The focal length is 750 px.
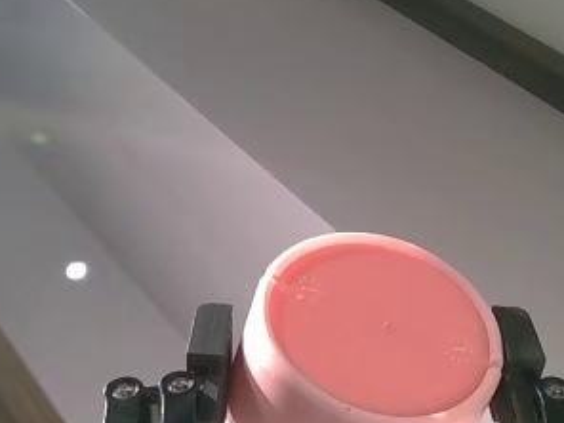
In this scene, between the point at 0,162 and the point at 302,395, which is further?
the point at 0,162

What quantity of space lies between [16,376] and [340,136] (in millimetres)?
779

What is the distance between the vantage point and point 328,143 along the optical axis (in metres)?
0.87

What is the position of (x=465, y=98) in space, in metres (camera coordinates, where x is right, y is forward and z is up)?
(0.234, 0.951, 0.143)

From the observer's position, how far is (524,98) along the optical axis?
3.135ft

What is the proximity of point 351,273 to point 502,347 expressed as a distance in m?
0.04

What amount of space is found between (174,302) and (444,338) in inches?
45.50

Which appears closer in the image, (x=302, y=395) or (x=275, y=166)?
(x=302, y=395)

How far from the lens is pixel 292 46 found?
1023 millimetres

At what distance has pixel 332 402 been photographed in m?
0.14

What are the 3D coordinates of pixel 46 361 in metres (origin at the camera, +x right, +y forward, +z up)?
(-0.412, 1.321, -0.263)

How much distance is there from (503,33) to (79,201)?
0.87 meters

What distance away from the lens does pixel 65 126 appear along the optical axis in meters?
1.35

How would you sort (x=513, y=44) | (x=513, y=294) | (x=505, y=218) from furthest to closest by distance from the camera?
1. (x=513, y=44)
2. (x=505, y=218)
3. (x=513, y=294)

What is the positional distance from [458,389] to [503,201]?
0.69m

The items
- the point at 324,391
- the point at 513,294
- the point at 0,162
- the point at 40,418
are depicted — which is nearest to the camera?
the point at 324,391

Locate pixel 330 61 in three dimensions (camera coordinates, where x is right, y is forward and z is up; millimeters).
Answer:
(65, 998, 197)

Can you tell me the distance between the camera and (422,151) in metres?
0.87

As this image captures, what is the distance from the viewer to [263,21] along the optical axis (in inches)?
41.99

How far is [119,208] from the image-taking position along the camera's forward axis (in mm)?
1304

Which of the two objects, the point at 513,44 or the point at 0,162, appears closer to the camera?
the point at 513,44

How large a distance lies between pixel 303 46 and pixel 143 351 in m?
0.61

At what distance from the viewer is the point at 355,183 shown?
0.82m
